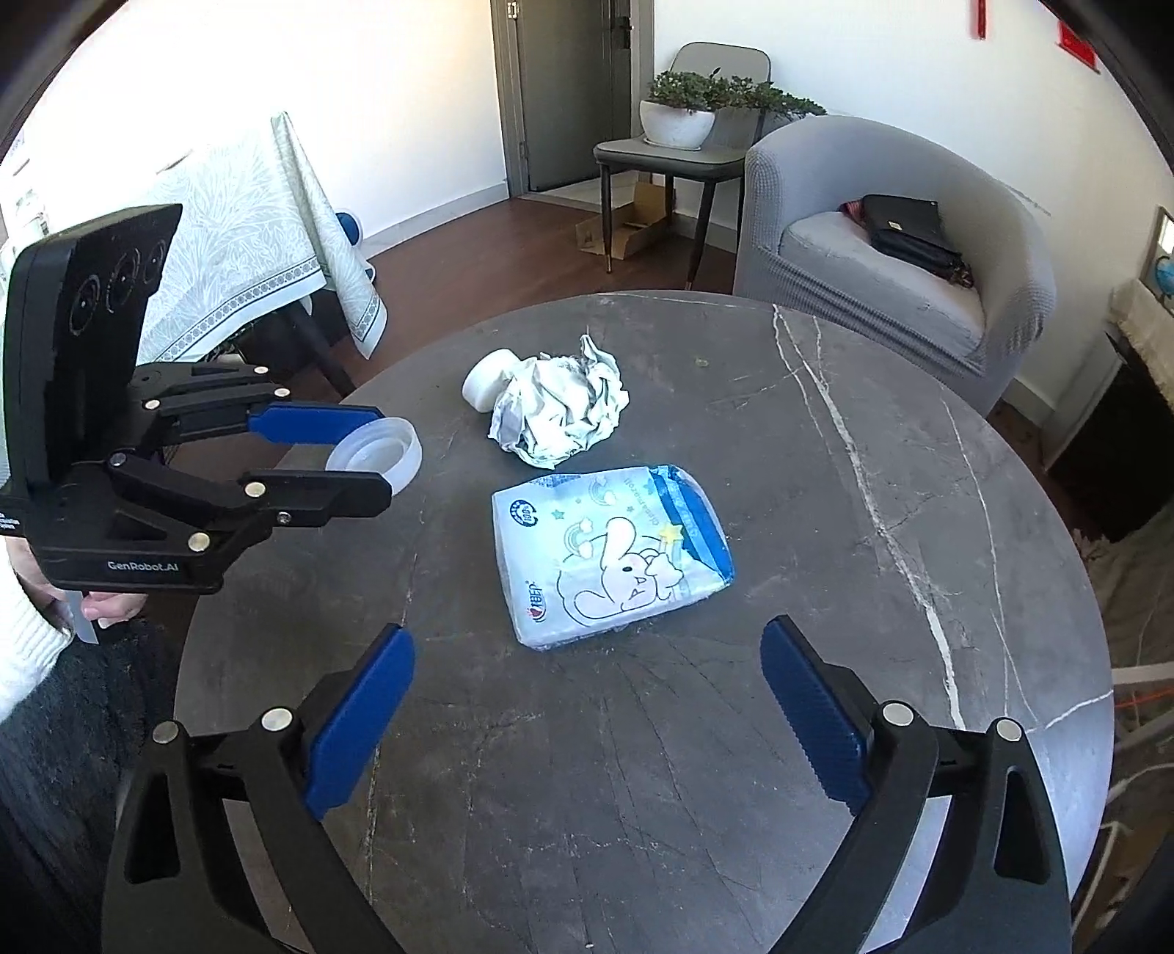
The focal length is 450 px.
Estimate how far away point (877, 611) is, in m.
0.144
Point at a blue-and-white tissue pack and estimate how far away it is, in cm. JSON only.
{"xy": [605, 551], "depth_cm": 14.6}
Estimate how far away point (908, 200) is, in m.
0.777
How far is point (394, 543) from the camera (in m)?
0.170
